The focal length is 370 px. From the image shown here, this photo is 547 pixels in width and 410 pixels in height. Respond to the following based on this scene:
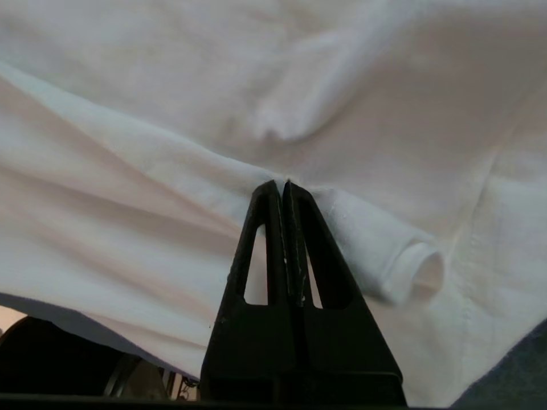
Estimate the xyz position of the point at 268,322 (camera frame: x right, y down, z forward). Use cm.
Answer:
(-0.1, 2.5, 7.9)

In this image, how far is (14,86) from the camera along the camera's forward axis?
135 mm

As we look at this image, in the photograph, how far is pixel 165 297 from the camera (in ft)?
0.455

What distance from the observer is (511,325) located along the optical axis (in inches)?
4.43

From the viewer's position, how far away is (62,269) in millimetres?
148

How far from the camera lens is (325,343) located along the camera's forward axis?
0.248 ft

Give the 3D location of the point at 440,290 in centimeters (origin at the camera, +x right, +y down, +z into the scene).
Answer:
(5.3, 2.7, 12.0)

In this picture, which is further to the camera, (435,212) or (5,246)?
(5,246)

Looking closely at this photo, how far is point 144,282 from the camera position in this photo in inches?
5.50

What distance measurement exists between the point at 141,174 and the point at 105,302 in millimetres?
54

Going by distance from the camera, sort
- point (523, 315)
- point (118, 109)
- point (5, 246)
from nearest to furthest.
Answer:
point (523, 315), point (118, 109), point (5, 246)

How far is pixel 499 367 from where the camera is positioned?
5.23 inches

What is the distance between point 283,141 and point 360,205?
3.3cm

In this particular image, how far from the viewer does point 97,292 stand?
0.143 metres

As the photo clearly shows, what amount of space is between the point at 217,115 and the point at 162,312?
7.7 centimetres

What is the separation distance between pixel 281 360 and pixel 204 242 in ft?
0.241

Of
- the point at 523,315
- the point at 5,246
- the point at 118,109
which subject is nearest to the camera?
the point at 523,315

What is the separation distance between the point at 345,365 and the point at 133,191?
99 millimetres

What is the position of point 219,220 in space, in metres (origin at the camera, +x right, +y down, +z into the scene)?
(-0.020, 0.005, 0.132)

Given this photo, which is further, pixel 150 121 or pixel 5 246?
pixel 5 246

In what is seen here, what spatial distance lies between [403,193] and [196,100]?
0.250ft

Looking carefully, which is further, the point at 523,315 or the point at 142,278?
the point at 142,278

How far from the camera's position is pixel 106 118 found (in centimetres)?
13.3
